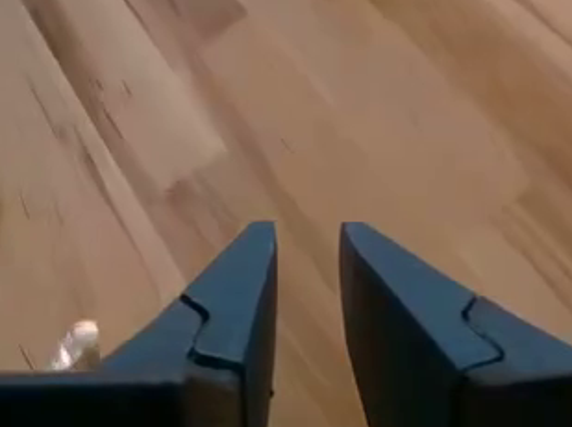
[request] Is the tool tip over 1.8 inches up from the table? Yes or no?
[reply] yes
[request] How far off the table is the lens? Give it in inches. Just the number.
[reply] 8.6
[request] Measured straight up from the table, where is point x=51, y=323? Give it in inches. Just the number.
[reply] 0.0
